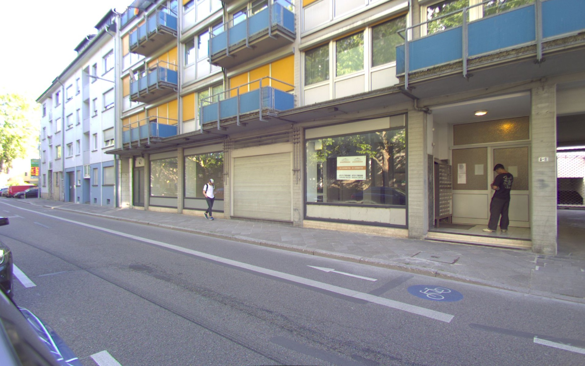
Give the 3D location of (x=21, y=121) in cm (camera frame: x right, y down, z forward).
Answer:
(-6582, -1446, 7519)

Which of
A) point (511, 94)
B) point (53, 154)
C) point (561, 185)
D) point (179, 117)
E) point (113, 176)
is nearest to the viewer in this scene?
point (561, 185)

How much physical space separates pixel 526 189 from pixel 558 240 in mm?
2724

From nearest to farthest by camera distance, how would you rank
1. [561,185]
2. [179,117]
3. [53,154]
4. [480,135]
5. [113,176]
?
[561,185]
[480,135]
[179,117]
[113,176]
[53,154]

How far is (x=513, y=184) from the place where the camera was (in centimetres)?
754

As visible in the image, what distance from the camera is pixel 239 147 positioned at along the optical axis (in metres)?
12.7

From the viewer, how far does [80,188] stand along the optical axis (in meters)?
27.5

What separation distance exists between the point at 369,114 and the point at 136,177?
1622 centimetres

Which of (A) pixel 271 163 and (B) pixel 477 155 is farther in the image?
(A) pixel 271 163

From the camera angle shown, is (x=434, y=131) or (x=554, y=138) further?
(x=434, y=131)

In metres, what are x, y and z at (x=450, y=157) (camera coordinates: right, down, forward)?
(5.09, -0.74, 9.52)

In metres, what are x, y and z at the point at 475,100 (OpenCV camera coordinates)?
(4.45, -1.87, 7.21)

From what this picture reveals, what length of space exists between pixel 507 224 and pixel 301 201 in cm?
578

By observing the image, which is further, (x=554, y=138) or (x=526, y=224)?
(x=526, y=224)

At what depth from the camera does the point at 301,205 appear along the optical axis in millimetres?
10405

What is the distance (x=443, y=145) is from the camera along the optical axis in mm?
9560

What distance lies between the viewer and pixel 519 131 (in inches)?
332

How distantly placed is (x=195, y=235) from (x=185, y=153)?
21.4ft

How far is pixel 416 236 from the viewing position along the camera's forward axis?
25.7ft

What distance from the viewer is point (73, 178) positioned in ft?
98.6

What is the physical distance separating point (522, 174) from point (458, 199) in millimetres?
1751

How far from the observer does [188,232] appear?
10839 mm

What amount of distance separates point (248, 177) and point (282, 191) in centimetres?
201
